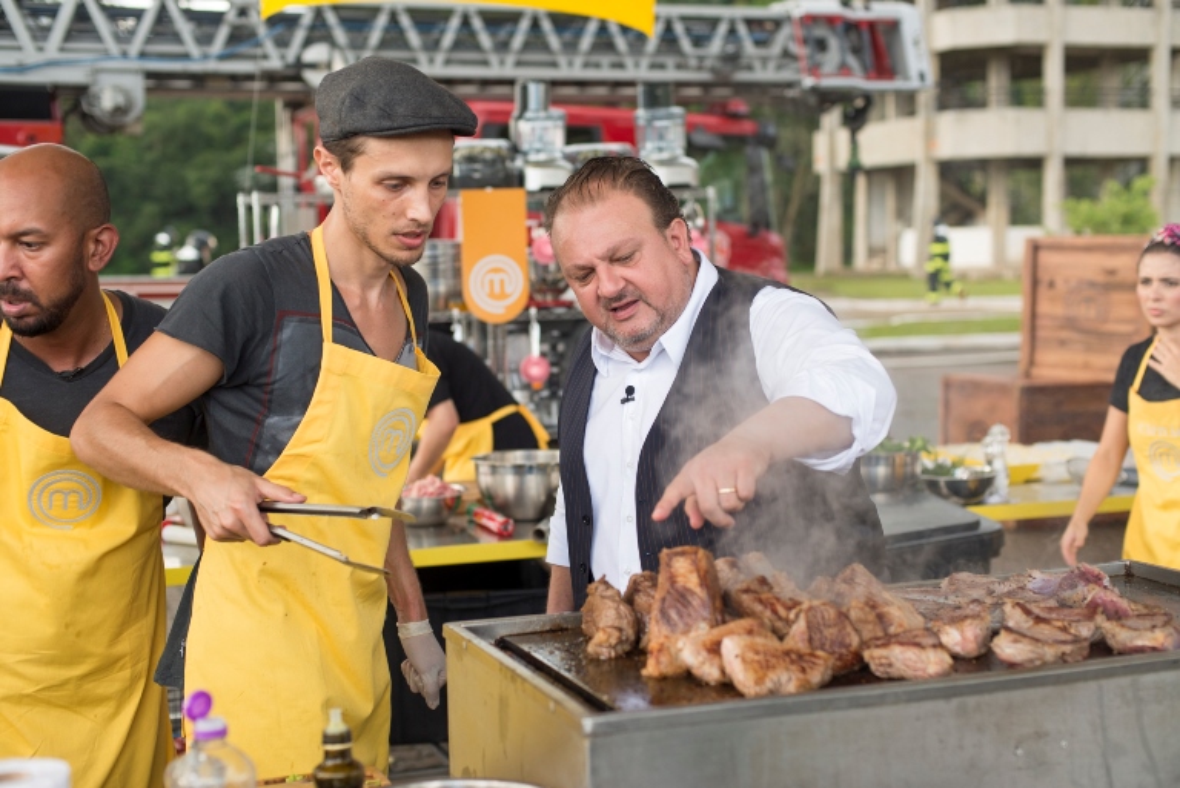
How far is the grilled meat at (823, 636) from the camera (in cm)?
211.9
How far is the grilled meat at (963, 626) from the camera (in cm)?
218.2
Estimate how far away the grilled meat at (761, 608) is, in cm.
227.9
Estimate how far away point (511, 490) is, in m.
4.598
